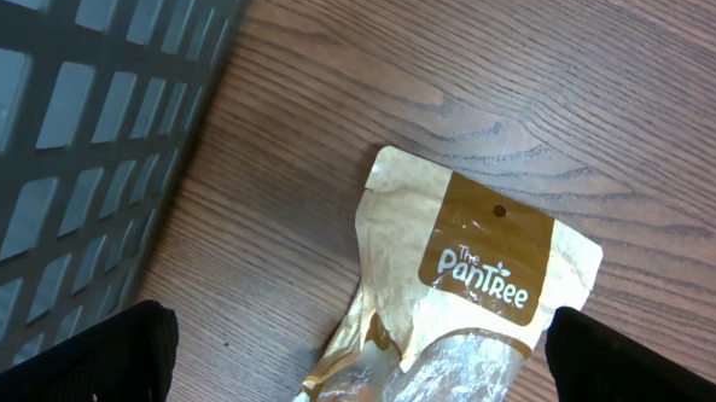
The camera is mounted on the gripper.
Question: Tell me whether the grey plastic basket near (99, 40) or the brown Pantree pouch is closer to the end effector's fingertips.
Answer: grey plastic basket

